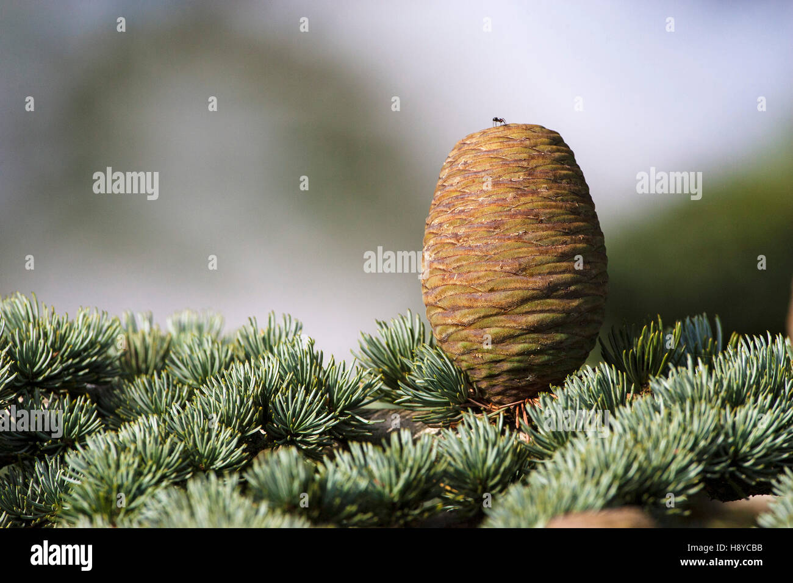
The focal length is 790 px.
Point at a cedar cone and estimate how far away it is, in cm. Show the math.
Pixel: (515, 261)
Endpoints: (510, 124), (520, 400)
Size in the image = √((520 − 510)² + (400 − 124)²) = 276 px
Real size ≈ 8.0 cm
Depth = focal length × real size ÷ size in the image = 790 × 8.0 ÷ 276 = 22.9 cm
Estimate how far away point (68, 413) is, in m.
0.236
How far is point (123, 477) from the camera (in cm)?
19.1
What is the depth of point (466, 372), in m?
0.238
